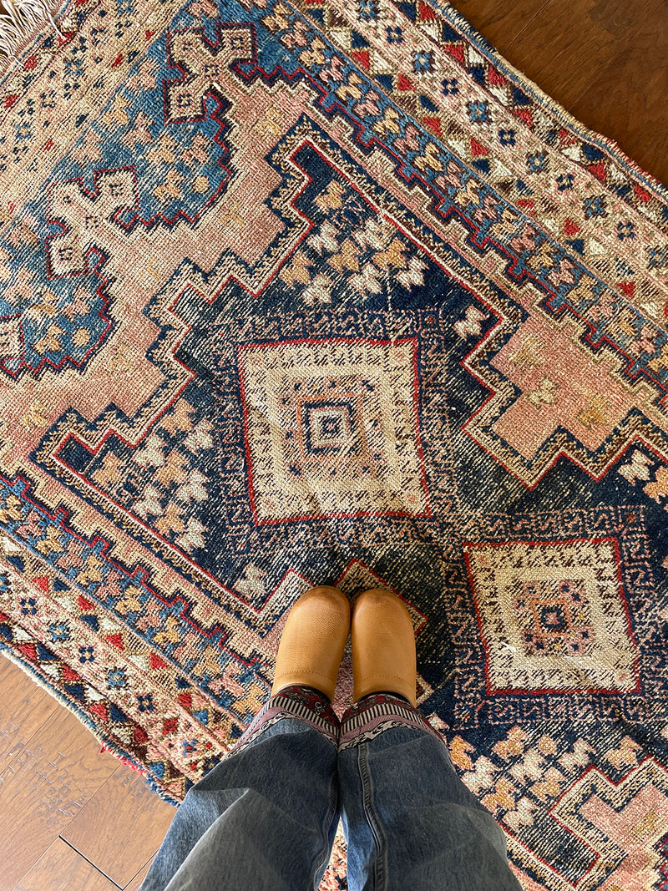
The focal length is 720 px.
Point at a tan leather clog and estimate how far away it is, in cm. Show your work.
Location: (314, 640)
Edge pixels: (299, 683), (331, 587)
Span in pixels = sqrt((331 - 299)^2 + (683 - 587)^2) = 101 px
Real span: about 15.0 cm
Depth = focal length * real span / span in pixels = 720 * 15.0 / 101 = 106.9 cm
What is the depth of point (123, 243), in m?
1.113
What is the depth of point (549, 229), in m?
1.070
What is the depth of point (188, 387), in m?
1.115
